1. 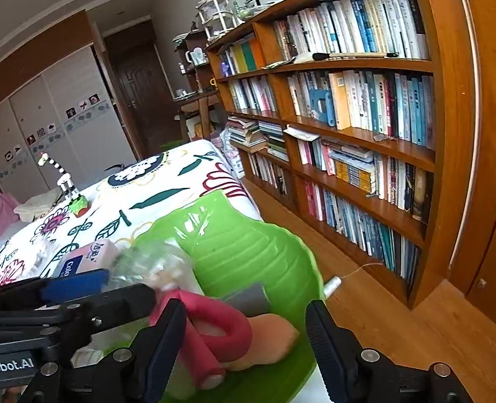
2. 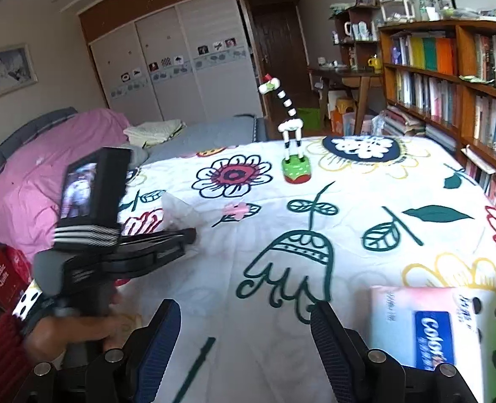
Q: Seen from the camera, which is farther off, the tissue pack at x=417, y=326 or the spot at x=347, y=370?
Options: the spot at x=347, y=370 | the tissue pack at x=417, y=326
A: the tissue pack at x=417, y=326
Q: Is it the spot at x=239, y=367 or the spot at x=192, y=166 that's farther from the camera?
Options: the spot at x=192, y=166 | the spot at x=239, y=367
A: the spot at x=192, y=166
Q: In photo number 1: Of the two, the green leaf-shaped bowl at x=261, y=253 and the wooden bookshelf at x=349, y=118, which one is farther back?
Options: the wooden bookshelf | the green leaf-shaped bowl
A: the wooden bookshelf
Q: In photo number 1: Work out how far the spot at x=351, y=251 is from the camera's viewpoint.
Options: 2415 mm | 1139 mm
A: 1139 mm
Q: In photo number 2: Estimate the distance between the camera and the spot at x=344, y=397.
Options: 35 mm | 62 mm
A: 62 mm
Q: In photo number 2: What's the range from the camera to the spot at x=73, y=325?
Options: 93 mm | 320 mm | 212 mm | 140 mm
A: 140 mm
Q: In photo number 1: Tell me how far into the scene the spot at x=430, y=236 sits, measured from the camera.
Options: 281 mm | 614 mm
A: 614 mm
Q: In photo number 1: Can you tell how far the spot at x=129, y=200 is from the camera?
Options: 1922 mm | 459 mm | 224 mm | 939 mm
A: 459 mm
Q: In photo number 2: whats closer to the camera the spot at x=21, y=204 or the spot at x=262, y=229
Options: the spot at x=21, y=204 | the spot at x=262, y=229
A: the spot at x=262, y=229
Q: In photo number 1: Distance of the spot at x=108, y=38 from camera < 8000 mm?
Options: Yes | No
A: Yes
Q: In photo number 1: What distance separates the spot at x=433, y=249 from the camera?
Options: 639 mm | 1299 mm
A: 639 mm
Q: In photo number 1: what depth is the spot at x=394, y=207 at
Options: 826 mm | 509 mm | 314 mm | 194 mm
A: 826 mm
